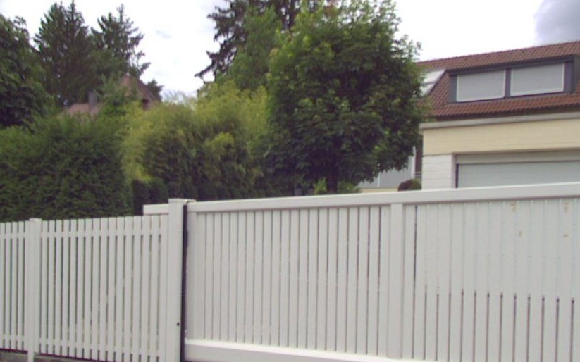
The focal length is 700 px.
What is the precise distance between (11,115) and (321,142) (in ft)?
23.1

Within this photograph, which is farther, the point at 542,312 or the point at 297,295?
the point at 297,295

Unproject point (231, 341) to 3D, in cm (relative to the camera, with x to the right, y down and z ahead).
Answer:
(-56, 149, 661)

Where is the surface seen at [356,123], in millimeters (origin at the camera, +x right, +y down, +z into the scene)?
(1417, -1212, 16013)

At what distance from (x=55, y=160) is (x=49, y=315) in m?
2.01

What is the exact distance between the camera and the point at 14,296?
315 inches

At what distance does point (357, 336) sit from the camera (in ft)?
19.4

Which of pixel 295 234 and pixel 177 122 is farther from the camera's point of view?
pixel 177 122

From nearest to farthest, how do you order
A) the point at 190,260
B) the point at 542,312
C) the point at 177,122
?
the point at 542,312 < the point at 190,260 < the point at 177,122

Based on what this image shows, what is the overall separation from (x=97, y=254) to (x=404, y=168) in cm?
1029

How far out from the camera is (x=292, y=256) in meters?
6.31

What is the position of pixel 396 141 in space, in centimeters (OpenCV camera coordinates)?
(229, -81, 1588)

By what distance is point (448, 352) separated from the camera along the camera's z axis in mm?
5537

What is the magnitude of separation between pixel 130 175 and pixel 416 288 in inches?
183

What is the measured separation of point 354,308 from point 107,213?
3995 mm

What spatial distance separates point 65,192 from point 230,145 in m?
28.0

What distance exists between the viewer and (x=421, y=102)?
1643 centimetres

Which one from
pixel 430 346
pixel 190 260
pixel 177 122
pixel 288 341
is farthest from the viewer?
pixel 177 122

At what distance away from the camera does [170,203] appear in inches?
269

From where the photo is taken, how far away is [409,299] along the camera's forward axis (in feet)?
18.8

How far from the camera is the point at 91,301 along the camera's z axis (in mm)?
7371

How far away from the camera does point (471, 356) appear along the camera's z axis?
543 cm

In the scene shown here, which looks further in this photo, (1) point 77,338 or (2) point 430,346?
(1) point 77,338
